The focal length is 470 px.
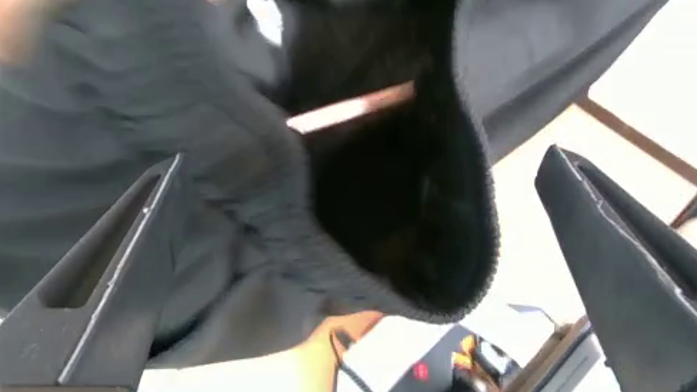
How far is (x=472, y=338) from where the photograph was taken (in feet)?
3.35

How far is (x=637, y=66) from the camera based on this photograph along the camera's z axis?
132.6 cm

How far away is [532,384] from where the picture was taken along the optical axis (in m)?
0.40

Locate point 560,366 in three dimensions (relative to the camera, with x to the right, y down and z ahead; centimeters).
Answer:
(17.8, 14.3, 39.7)

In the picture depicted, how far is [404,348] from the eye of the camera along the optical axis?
1.01 m

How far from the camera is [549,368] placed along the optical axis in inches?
15.86

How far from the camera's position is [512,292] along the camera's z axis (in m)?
1.31

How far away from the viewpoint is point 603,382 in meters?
0.38

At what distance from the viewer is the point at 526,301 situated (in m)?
1.29

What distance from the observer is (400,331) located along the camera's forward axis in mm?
1024
